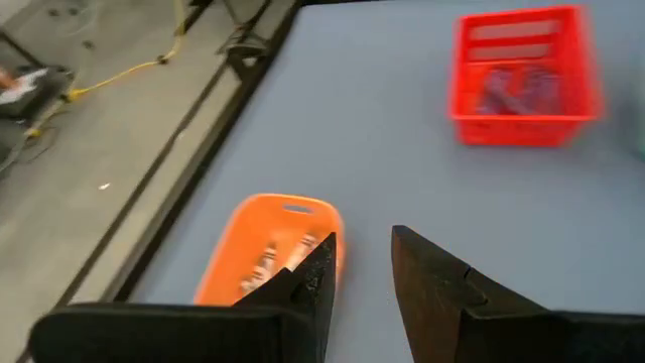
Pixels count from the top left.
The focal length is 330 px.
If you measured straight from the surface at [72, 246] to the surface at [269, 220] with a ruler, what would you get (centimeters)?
about 180.3 cm
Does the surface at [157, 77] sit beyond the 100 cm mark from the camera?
yes
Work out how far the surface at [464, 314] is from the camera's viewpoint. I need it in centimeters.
about 5.9 cm
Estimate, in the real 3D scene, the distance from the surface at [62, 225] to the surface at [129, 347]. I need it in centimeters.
about 219.8 cm
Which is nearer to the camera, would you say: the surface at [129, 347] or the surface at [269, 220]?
the surface at [129, 347]
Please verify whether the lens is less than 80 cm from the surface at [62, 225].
no
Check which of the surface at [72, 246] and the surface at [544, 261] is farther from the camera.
the surface at [72, 246]
